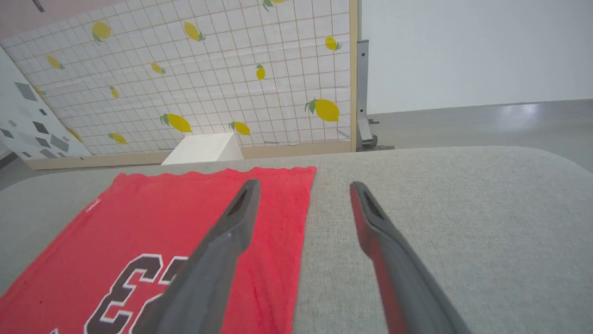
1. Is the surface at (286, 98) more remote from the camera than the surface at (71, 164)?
no
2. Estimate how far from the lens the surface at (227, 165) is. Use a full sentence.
The camera is separated from the surface at (227, 165) by 38.6 cm.
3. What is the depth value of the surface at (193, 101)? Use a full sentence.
The distance from the camera to the surface at (193, 101) is 85.8 cm.
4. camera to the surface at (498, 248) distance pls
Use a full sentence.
From the lens, the surface at (498, 248) is about 19.8 cm away.
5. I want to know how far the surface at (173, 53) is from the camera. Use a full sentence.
The z-distance from the camera to the surface at (173, 53) is 74.8 cm.
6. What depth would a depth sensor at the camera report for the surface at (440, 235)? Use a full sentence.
The depth of the surface at (440, 235) is 21.7 cm.
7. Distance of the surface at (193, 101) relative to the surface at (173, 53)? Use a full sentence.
Measured in 3D, the distance from the surface at (173, 53) to the surface at (193, 101) is 17.2 cm.
